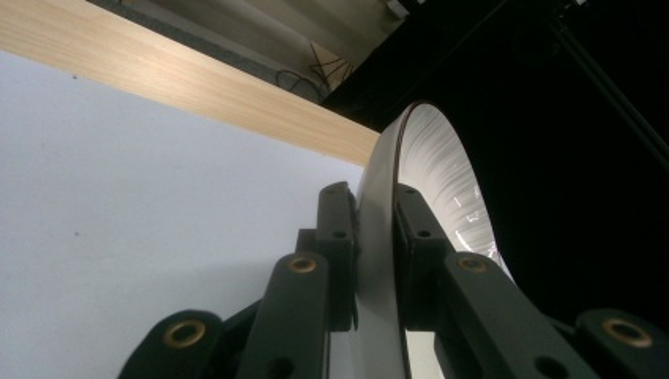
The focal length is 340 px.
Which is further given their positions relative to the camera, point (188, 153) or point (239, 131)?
point (239, 131)

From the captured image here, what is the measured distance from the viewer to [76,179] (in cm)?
16.3

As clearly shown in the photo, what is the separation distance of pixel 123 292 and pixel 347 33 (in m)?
1.60

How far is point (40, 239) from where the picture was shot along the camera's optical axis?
142mm

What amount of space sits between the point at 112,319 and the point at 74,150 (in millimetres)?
86

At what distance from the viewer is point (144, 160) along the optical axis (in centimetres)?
19.2

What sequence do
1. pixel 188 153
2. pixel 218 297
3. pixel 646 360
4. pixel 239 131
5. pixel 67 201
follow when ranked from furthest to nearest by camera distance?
pixel 239 131 → pixel 188 153 → pixel 218 297 → pixel 67 201 → pixel 646 360

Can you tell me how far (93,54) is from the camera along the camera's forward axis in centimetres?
23.4

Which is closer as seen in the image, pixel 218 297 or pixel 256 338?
pixel 256 338

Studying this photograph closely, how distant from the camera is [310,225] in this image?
26.6 cm

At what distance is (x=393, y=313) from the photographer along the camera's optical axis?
74 mm

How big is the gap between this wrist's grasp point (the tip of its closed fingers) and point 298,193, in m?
0.17

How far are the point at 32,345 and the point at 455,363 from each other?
14.8cm

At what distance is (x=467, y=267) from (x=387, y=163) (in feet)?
0.13

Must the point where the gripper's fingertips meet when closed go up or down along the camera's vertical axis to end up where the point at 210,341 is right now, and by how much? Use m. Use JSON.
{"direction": "down", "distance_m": 0.018}

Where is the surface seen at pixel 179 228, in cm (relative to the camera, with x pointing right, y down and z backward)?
(-8.4, 2.2, -18.6)

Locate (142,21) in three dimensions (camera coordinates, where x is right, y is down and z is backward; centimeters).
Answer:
(-69.4, -61.0, -123.3)

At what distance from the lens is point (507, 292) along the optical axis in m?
0.06

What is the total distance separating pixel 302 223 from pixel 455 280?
202 millimetres

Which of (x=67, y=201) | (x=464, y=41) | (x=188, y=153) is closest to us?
(x=67, y=201)

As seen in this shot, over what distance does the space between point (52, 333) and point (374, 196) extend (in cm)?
13.5

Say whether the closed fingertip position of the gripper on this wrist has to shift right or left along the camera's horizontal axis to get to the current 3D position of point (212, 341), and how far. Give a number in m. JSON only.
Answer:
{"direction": "left", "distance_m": 0.030}

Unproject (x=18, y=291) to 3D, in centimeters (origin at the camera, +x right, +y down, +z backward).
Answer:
(-12.0, 3.9, -12.9)

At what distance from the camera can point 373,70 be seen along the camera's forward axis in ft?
4.43

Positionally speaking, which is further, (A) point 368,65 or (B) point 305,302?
(A) point 368,65

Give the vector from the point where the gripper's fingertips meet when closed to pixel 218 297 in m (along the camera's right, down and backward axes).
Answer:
(-0.072, 0.052, -0.071)

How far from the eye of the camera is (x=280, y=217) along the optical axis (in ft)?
0.81
